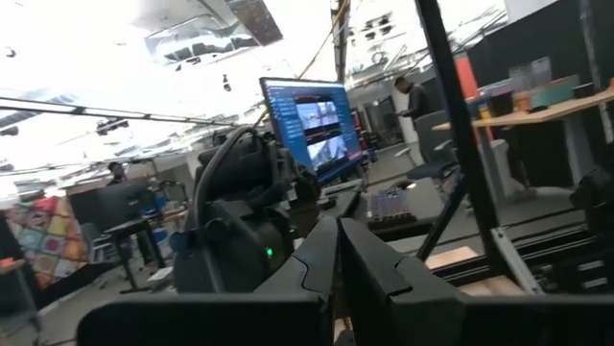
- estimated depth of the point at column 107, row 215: 3.89 metres.
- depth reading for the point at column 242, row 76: 4.83 metres.
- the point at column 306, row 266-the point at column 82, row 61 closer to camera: The point at column 306, row 266.
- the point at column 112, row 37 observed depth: 3.32 metres.
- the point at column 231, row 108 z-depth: 4.92 metres.
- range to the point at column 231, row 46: 4.02 metres.
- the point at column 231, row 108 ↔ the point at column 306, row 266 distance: 5.12 metres.
